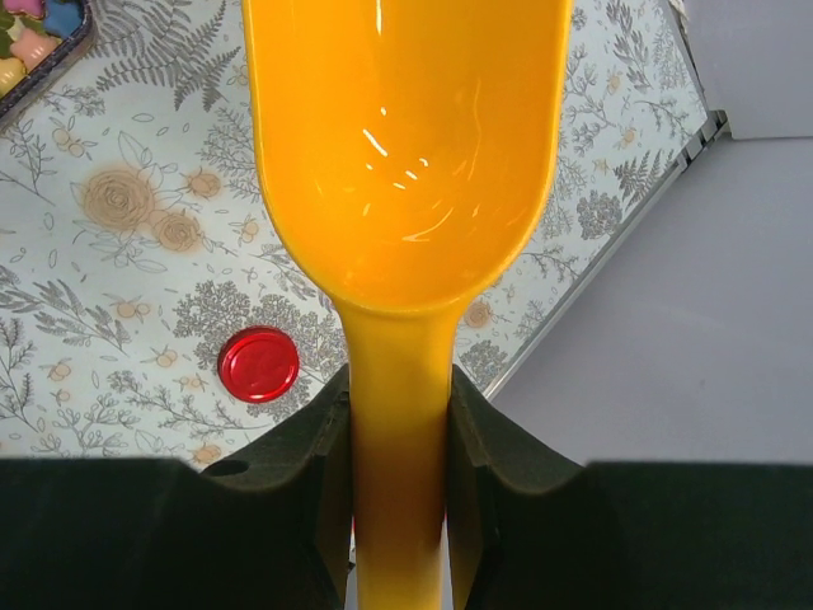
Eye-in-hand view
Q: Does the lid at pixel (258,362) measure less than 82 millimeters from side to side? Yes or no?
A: Yes.
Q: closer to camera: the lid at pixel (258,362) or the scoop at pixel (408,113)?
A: scoop
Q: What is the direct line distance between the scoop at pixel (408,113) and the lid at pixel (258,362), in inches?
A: 13.0
